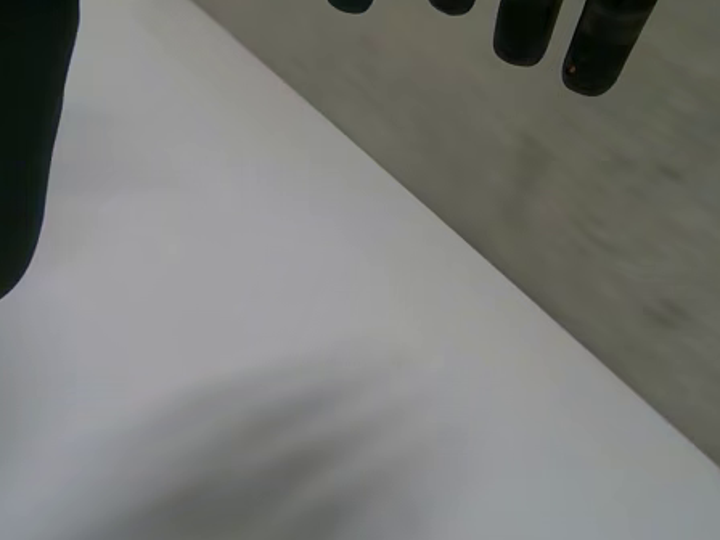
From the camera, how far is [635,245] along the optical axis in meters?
0.57

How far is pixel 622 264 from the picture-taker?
574 millimetres

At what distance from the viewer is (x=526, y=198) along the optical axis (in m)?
0.62

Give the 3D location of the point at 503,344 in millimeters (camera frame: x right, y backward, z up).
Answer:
(116, -522, -60)

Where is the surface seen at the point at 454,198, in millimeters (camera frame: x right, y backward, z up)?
(97, -659, 75)

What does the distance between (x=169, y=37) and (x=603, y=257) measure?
50.3cm

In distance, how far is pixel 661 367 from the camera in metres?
0.57

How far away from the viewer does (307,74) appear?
0.75 m

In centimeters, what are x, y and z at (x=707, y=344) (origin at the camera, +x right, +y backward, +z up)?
(28.9, -54.3, -6.2)

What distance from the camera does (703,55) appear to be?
518mm

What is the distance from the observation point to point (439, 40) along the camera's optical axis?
648 mm

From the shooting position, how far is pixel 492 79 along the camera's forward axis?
0.62m

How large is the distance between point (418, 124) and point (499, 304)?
219 millimetres

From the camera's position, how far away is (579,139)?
581mm

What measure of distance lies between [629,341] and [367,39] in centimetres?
41.3

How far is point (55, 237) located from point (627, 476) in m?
0.42

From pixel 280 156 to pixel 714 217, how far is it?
1.215ft
